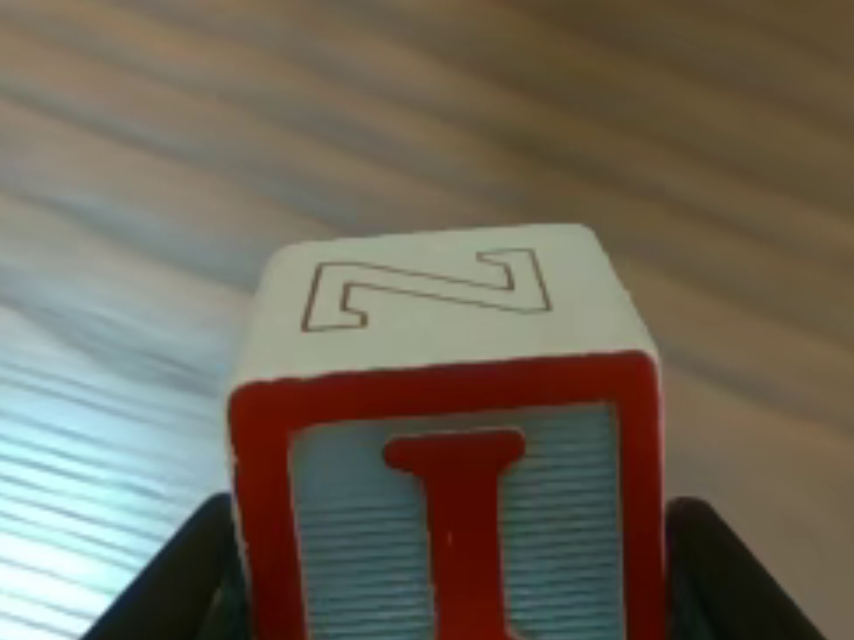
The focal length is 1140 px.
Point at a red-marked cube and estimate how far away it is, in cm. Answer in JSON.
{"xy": [446, 386], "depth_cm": 7.9}
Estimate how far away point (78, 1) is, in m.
0.19
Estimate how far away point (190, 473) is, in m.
0.19
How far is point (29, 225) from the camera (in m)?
0.19
